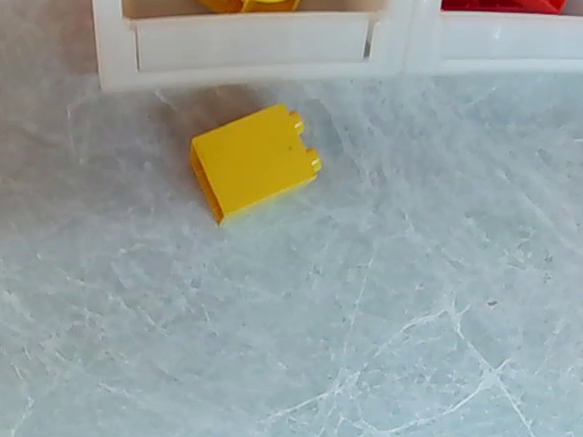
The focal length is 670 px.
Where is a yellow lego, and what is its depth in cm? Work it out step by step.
Position in the image: (253, 163)
Edge pixels: (237, 120), (271, 198)
Size in the image = sqrt((271 - 237)**2 + (198 - 120)**2) = 85 px
True size ~ 3.2 cm
Depth = focal length * true size / size in the image = 670 * 3.2 / 85 = 25.2 cm
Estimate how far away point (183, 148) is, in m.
0.272
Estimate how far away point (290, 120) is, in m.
0.254
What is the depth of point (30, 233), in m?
0.248
